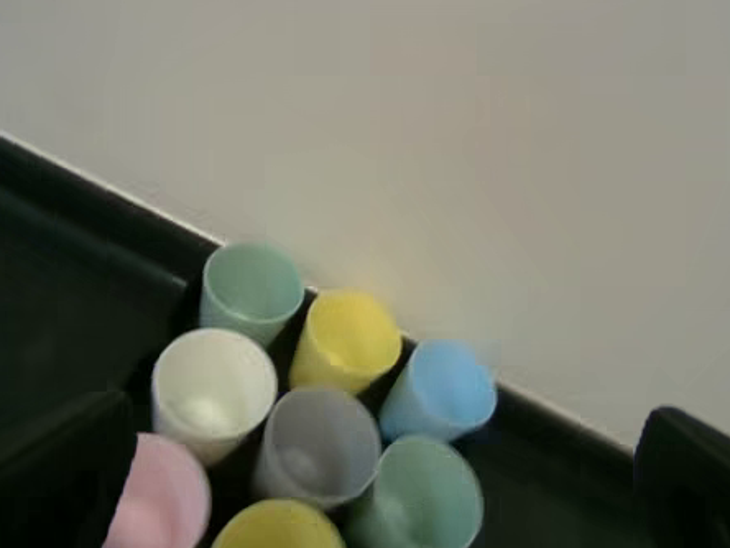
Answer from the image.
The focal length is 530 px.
[request] Which one is deeper in the image, the spot at pixel x=369, y=357 or the spot at pixel x=589, y=211?
[reply] The spot at pixel x=369, y=357 is further.
[request] How far is the spot at pixel x=558, y=435 from me, looking through this camera in centimeters?
[reply] It's 48.7 cm away.
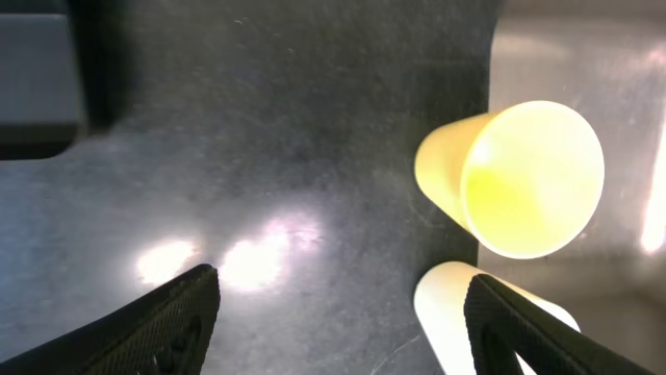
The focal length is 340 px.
[request] How far is the spot at pixel x=154, y=171 from me, looking through this camera in centimeters?
[reply] It's 20.8 cm away.
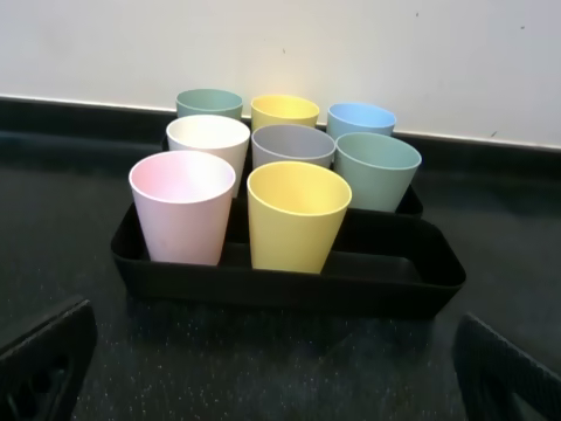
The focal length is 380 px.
[request] How far is the spot at pixel x=168, y=220 from me, looking through this camera in centimeters?
[reply] It's 25.6 cm away.
